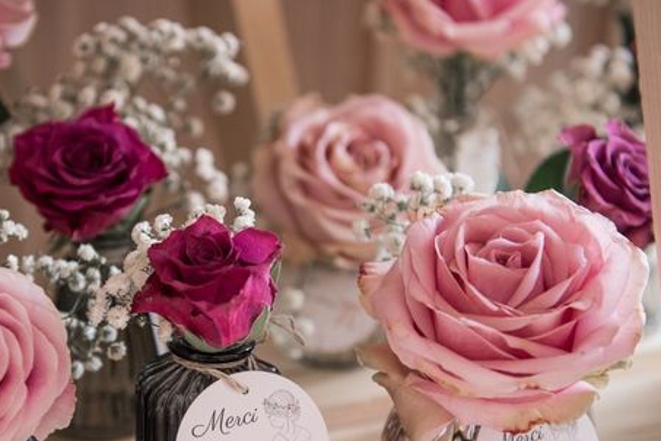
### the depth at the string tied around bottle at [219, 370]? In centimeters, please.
48.3 centimeters

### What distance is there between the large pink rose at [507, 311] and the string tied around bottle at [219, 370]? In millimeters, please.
91 millimeters

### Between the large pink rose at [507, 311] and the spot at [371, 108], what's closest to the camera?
the large pink rose at [507, 311]

